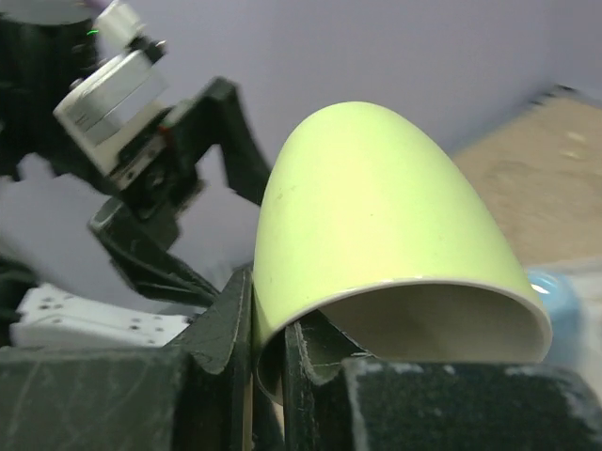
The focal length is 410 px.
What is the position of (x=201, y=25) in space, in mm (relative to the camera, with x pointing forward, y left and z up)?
(588, 145, 292)

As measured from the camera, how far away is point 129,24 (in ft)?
0.664

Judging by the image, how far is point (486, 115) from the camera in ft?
2.856

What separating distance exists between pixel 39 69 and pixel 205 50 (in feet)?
1.405

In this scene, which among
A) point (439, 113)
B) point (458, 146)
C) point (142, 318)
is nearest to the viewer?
point (142, 318)

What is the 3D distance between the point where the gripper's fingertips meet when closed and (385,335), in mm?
46

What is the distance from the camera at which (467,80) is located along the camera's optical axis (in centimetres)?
80.6

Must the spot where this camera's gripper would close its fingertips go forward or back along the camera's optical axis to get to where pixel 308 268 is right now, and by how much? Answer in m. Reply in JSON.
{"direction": "back", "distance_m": 0.049}

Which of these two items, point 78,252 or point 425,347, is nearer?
point 425,347

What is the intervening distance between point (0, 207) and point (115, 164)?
0.532 meters

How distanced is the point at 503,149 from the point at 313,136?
666 mm

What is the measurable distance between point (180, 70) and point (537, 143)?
58.1cm

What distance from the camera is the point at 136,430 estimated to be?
29 mm

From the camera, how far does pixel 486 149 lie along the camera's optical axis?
0.723 m

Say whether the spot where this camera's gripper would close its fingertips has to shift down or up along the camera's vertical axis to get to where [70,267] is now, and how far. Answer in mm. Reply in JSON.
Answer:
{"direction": "down", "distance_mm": 49}

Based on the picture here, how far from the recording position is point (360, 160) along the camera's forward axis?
12.0cm

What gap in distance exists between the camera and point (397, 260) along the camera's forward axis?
0.299 ft

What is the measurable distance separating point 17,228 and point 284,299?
0.723m

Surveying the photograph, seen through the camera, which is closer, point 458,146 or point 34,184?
point 34,184

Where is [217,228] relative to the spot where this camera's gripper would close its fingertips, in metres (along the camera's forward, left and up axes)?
(0.646, 0.152, 0.022)

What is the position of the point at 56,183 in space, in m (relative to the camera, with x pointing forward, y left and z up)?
(0.631, 0.395, 0.068)

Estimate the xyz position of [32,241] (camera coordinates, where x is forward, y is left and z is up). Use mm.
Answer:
(666, 462, -27)

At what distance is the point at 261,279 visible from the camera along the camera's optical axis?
0.112 meters

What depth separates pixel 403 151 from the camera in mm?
124

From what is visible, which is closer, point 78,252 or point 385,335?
point 385,335

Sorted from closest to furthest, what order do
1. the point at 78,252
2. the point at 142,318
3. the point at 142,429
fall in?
the point at 142,429 < the point at 142,318 < the point at 78,252

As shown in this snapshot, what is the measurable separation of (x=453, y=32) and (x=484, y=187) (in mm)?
291
